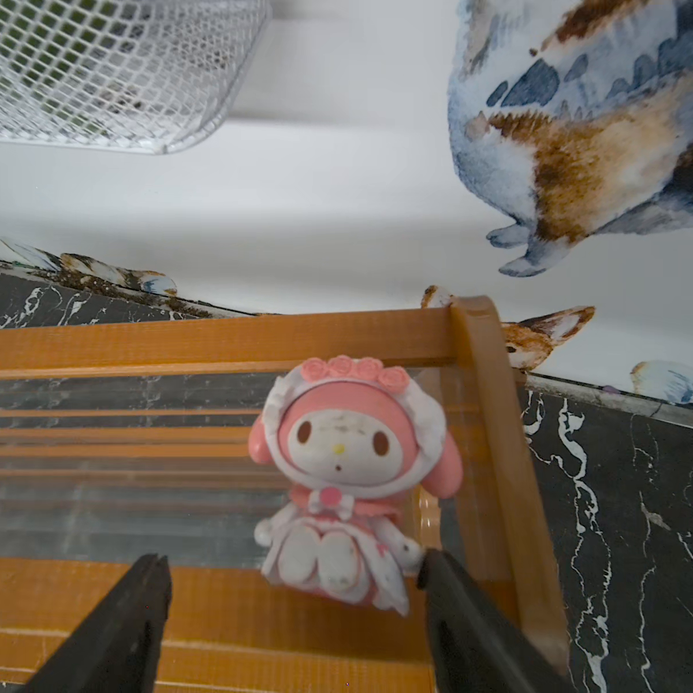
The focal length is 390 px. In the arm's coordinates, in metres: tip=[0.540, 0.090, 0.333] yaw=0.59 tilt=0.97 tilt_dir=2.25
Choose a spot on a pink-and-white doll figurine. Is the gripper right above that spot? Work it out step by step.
Pink-and-white doll figurine: pixel (347, 474)
Where the gripper would land: (298, 572)
Gap right in the picture ≈ 0.014 m
Gap up in the picture ≈ 0.021 m
Picture right, in the arm's axes = (cos(yaw), sin(yaw)) = (cos(0.59), sin(0.59)) = (0.831, 0.556)
Picture up, in the arm's axes = (-sin(yaw), cos(yaw)) = (-0.556, 0.831)
Move = gap right · picture right + gap up · picture up = 0.014 · (0.831, 0.556) + 0.021 · (-0.556, 0.831) = (0.000, 0.025) m
Target = tip + move = (0.540, 0.090) + (0.000, 0.025) = (0.540, 0.115) m
Length of the move = √(0.000² + 0.025²) = 0.025 m
Lined up (within 0.02 m)? 0.025 ≥ 0.02, so no
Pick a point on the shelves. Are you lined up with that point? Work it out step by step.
Shelves: pixel (116, 345)
Where the gripper would land: (298, 572)
Gap right in the picture ≈ -0.079 m
Gap up in the picture ≈ 0.078 m
Picture right, in the arm's axes = (cos(yaw), sin(yaw)) = (cos(0.59), sin(0.59)) = (0.831, 0.556)
Picture up, in the arm's axes = (-sin(yaw), cos(yaw)) = (-0.556, 0.831)
Move = gap right · picture right + gap up · picture up = -0.079 · (0.831, 0.556) + 0.078 · (-0.556, 0.831) = (-0.109, 0.021) m
Target = tip + move = (0.540, 0.090) + (-0.109, 0.021) = (0.431, 0.111) m
Length of the move = √((-0.109)² + 0.021²) = 0.111 m
Lined up (within 0.02 m)? 0.111 ≥ 0.02, so no
